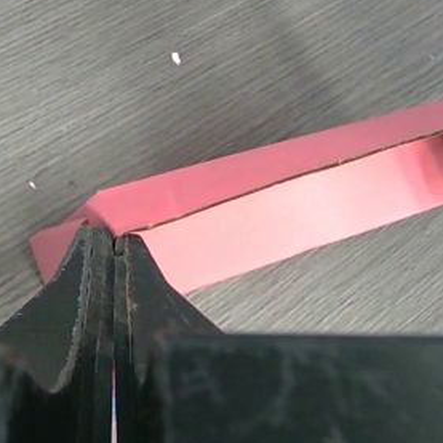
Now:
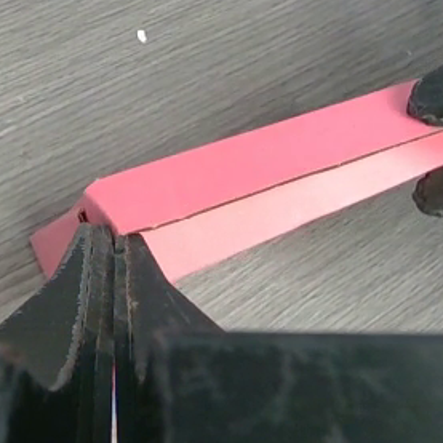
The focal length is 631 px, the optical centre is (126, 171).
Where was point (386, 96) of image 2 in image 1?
moved
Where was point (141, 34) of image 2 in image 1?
[175, 56]
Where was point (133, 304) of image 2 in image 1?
on the gripper
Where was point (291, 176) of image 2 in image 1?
moved
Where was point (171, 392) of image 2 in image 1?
on the gripper
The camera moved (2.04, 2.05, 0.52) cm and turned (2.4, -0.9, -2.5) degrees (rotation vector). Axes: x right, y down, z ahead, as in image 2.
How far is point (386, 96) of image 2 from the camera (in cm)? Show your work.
Match in image 1: it moved, so can't triangulate
Depth ≈ 18.1 cm
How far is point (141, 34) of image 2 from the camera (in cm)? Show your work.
Match in image 1: (175, 56)
Lens distortion: small
Without the rotation = (175, 56) rotated by (-2.4, 0.9, 2.5) degrees = (189, 85)
Shift in y = 85 - 34 = 51 px
Pixels from centre = 85 - 171 = -86 px
Depth = (focal length × move down - pixels from centre × move ahead) / shift = (631 × 2.05 - (-86) × 0.52) / 51 = (1293.55 - (-44.72)) / 51 = 1338.27 / 51 = 26.2 cm
